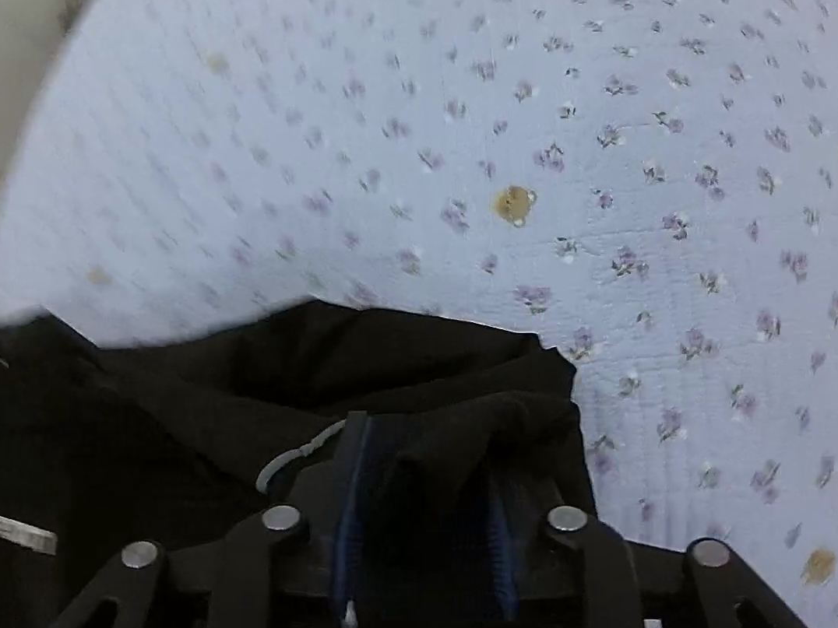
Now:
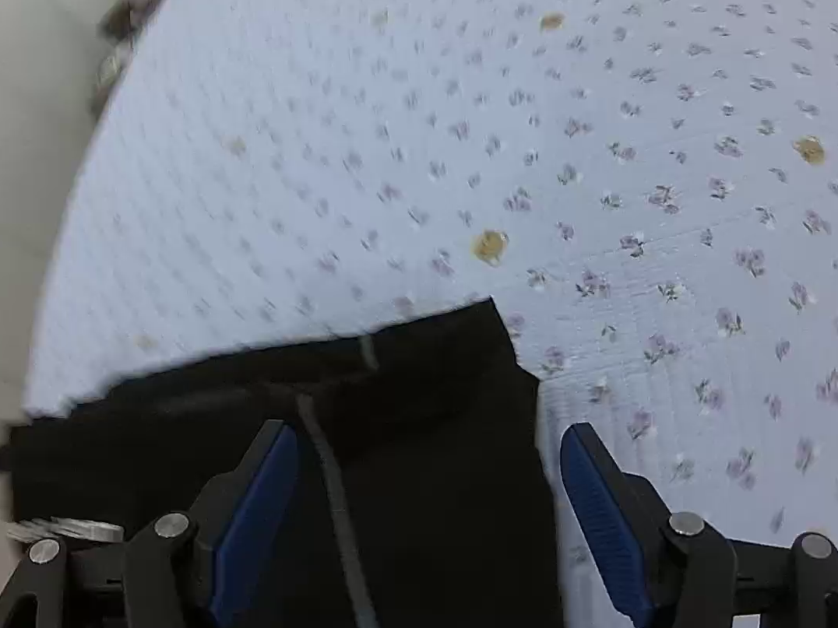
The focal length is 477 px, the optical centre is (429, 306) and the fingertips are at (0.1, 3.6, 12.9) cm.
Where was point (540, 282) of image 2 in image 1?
[570, 253]
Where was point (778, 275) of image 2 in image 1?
[819, 283]
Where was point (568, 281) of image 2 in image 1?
[602, 255]
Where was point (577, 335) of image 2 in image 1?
[609, 317]
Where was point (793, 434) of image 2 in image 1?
[817, 450]
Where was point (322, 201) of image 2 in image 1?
[314, 131]
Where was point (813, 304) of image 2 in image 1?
out of view
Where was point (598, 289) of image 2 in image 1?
[635, 269]
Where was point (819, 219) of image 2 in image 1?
out of view
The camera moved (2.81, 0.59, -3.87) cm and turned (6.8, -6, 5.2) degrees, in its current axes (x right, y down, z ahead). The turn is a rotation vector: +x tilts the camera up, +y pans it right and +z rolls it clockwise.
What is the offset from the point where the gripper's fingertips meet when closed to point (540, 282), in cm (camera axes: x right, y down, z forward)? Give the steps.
Same point in image 1: (570, 253)
Lens distortion: small
Without the rotation = (570, 253) rotated by (-6.8, 6, -5.2) degrees = (622, 294)
Parallax in x = 622 - 540 = 82 px
Pixels from centre = 622 - 429 = 193 px
Depth = (focal length · move right - pixels from centre · move ahead) / parallax = (477 · 2.81 - 193 · (-3.87)) / 82 = (1340.37 - (-746.91)) / 82 = 2087.28 / 82 = 25.5 cm
Right of the camera = (x - centre x) · depth / focal length = (540 - 429) · 25.5 / 477 = 5.9 cm
Down from the camera = (y - centre y) · depth / focal length = (282 - 306) · 25.5 / 477 = -1.3 cm
Offset = (right, down, depth) - fingertips = (5.9, -1.3, 25.5) - (0.1, 3.6, 12.9) = (5.8, -4.9, 12.6) cm
Between the fingers? no
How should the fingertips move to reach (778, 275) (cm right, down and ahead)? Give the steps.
Same point in image 1: (819, 283)
Lens distortion: too large to triangulate
Depth ≈ 19.1 cm
Right of the camera ≈ 17.4 cm
Down from the camera ≈ -1.6 cm
Offset = (right, down, depth) - fingertips = (17.4, -1.6, 19.1) - (0.1, 3.6, 12.9) = (17.3, -5.2, 6.2) cm
Between the fingers? no
